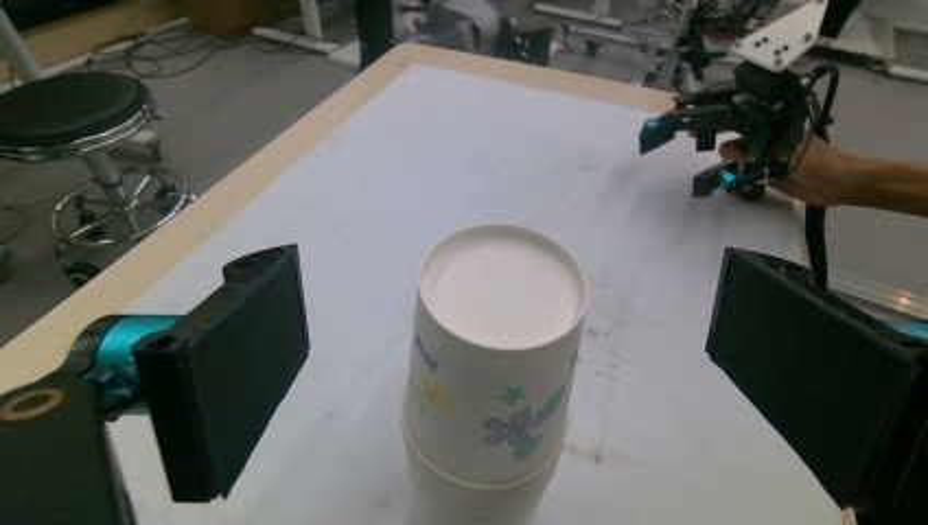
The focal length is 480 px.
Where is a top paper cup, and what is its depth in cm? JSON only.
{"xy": [500, 305], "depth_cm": 14.5}
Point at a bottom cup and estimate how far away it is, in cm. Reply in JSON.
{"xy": [451, 502], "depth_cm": 20.1}
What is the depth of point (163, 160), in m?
1.539
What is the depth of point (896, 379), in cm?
6.1
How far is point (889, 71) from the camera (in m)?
2.287
